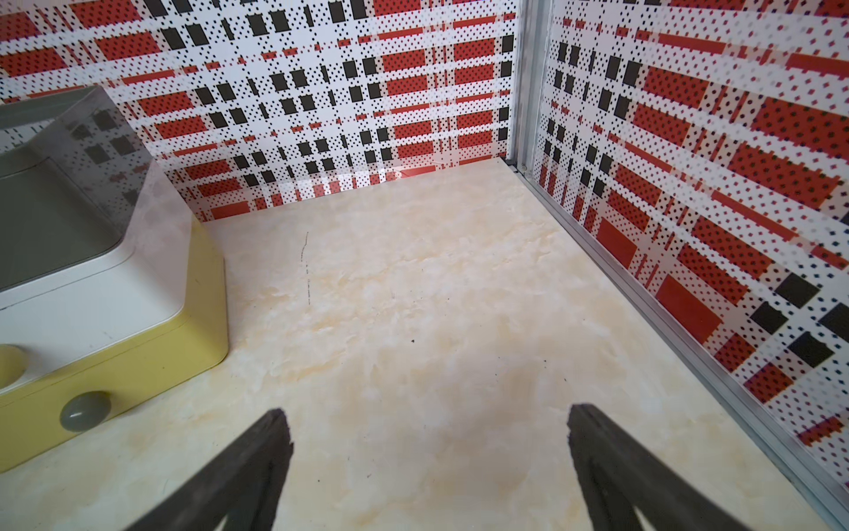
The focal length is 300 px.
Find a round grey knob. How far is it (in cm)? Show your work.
Position in the image: (86, 408)
Edge pixels: (79, 395), (92, 427)
Span in pixels = sqrt((92 - 79)^2 + (427 - 395)^2) = 35 px
Real span ≈ 2.7 cm
Distance = focal length * real span / span in pixels = 300 * 2.7 / 35 = 23.1 cm
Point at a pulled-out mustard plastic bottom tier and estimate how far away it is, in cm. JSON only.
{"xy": [143, 366], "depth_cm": 26.6}
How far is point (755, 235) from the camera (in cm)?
25.3
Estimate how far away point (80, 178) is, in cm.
20.7
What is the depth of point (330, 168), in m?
0.56
